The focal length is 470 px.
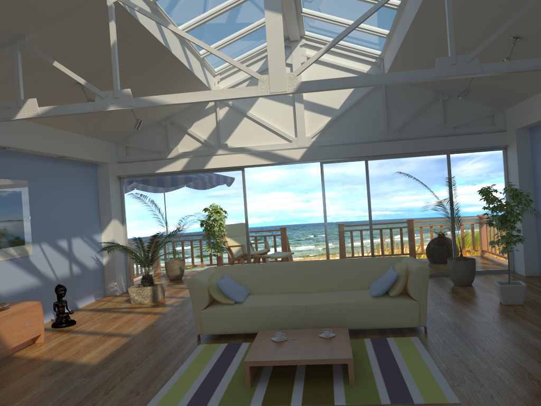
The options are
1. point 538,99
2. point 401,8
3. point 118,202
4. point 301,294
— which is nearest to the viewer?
point 301,294

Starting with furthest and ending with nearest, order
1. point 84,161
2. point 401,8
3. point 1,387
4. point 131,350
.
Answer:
1. point 84,161
2. point 401,8
3. point 131,350
4. point 1,387

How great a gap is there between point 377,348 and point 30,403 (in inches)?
111

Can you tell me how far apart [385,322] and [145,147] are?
206 inches

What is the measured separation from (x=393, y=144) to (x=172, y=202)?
382 centimetres

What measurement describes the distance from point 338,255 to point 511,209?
287 centimetres

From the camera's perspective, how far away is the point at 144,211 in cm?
812

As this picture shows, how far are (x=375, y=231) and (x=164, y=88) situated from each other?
3.96 metres

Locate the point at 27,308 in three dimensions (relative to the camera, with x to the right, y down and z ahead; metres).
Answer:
(-2.55, 1.11, 4.92)

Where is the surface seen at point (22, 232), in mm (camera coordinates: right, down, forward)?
(-3039, 366, 5752)

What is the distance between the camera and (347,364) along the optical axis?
3.42 meters

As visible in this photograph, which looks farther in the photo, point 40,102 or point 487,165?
point 487,165

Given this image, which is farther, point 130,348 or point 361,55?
point 361,55

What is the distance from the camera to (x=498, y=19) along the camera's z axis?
179 inches

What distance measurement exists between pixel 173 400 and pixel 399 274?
246 centimetres

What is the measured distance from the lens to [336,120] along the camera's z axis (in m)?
7.70

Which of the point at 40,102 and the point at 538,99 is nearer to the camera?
the point at 40,102

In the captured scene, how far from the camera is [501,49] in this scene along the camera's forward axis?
204 inches

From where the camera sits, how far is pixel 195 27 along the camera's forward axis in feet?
19.4

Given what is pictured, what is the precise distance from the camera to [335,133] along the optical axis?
7706 millimetres

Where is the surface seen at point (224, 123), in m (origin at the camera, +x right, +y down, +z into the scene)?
(-0.78, -1.34, 7.92)

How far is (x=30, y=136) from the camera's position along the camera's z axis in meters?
5.72

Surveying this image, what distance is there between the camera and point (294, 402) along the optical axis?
315 centimetres
